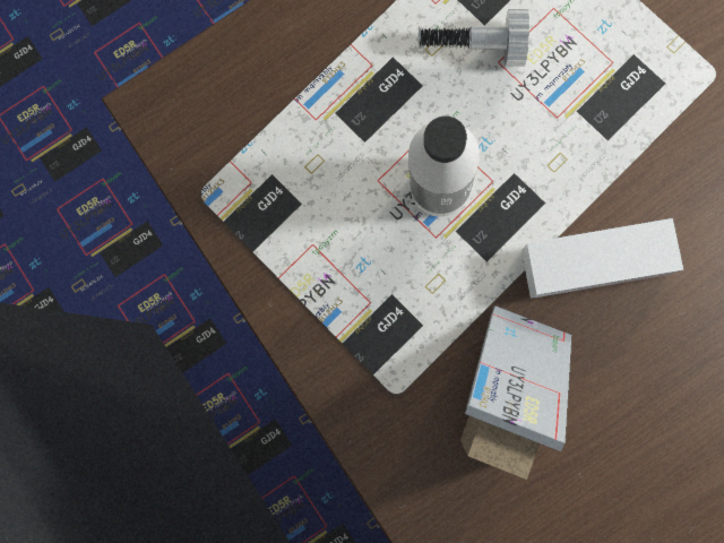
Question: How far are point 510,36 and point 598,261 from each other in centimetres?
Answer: 20.2

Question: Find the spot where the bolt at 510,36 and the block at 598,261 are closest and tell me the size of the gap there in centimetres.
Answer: 15.5

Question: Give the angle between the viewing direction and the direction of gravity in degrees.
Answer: 8

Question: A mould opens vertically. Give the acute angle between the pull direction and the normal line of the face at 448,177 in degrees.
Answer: 67

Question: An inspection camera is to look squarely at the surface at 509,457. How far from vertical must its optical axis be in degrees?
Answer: 0

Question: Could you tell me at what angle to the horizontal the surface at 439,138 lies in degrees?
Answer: 0

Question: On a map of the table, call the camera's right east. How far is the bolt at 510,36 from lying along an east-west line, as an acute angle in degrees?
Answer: 2

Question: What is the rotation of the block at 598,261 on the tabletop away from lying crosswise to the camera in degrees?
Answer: 9

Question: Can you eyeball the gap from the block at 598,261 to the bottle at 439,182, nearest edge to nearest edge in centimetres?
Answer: 6.3

